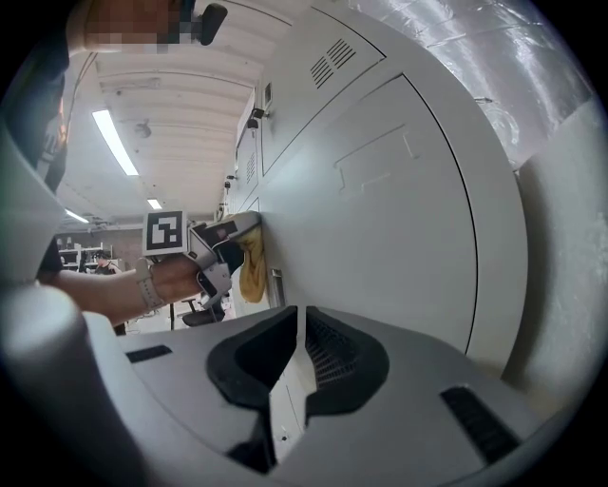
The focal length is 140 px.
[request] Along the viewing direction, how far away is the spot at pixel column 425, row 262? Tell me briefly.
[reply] 2.7 in or so.
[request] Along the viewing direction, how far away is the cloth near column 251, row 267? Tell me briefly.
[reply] 10.5 in or so.
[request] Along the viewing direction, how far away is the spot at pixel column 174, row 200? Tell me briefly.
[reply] 111.0 in or so.
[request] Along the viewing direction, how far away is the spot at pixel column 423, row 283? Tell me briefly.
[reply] 2.7 in or so.
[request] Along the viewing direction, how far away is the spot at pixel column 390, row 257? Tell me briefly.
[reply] 3.4 in or so.
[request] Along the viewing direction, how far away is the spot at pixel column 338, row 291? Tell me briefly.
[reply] 4.8 in or so.
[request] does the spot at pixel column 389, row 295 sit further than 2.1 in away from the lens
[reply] yes
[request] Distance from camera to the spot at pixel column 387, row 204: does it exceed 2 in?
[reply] yes
